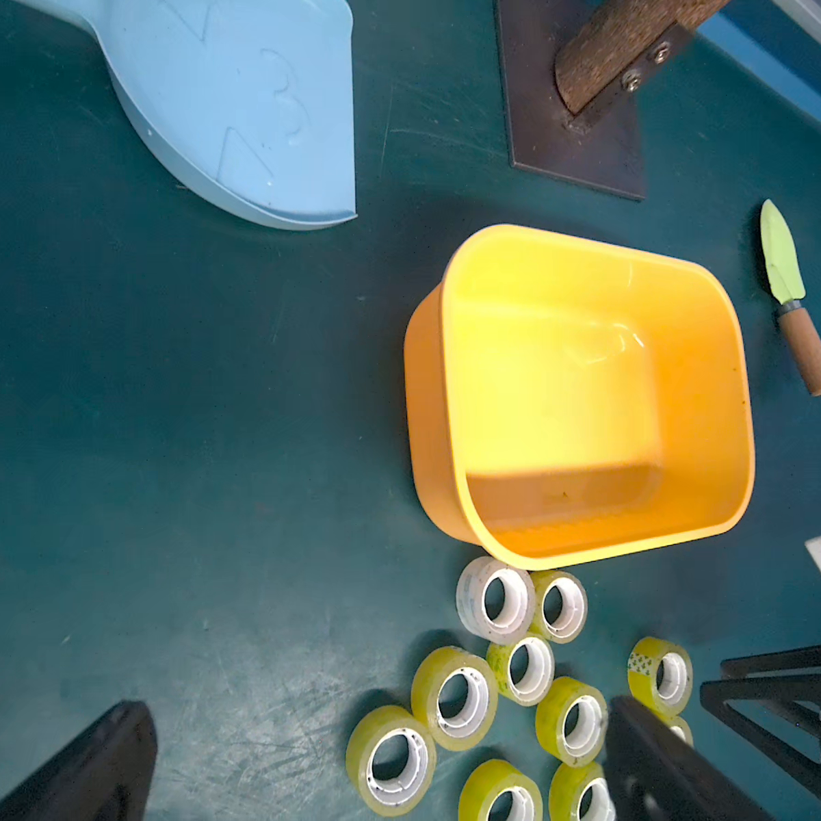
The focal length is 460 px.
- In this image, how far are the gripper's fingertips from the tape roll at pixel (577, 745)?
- 0.265 m
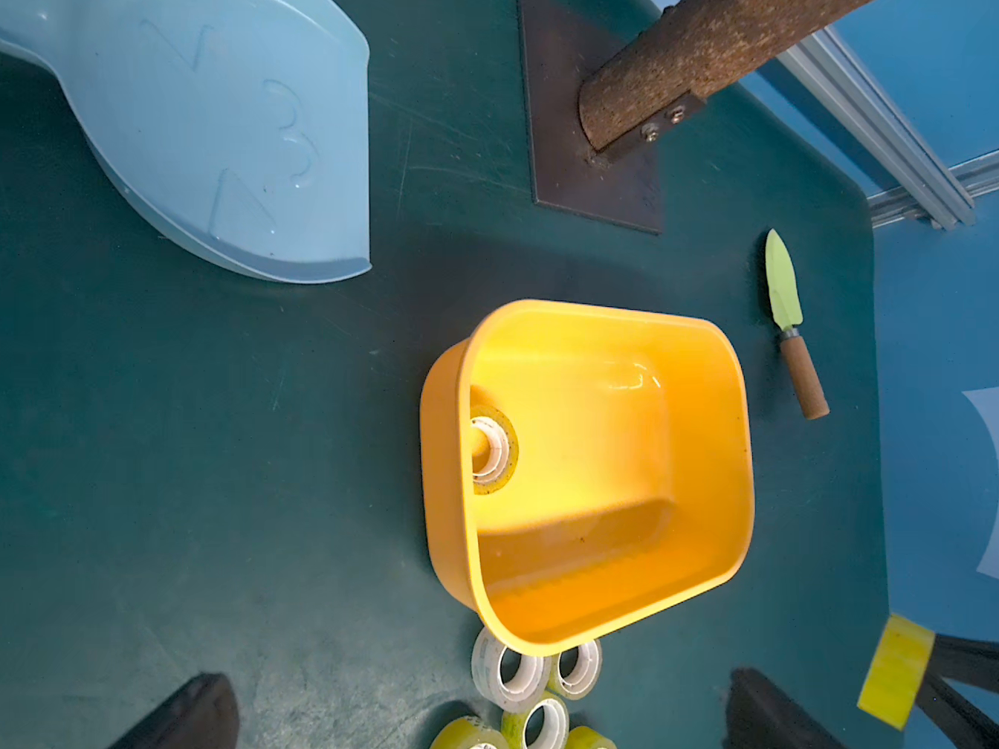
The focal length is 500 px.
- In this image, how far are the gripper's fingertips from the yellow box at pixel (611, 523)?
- 0.278 m
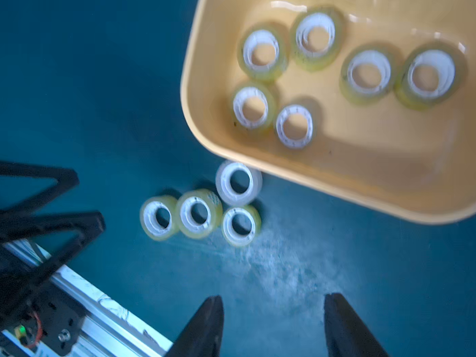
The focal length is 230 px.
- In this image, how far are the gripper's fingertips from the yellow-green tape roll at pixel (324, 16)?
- 0.232 m
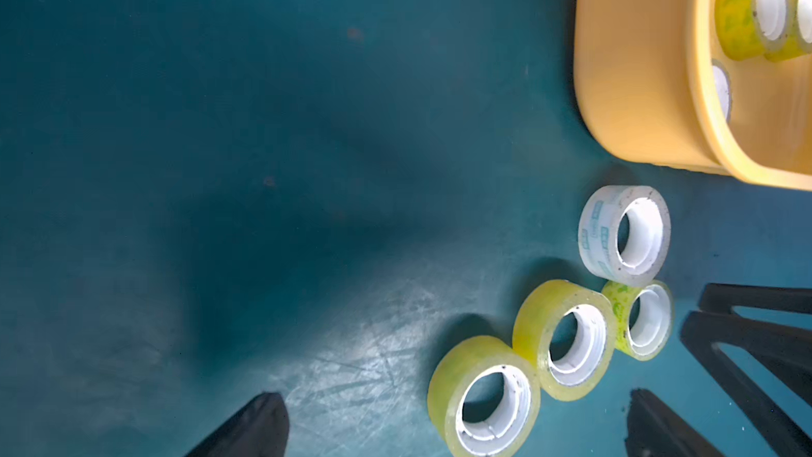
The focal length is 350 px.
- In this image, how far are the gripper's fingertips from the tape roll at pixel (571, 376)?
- 0.085 m
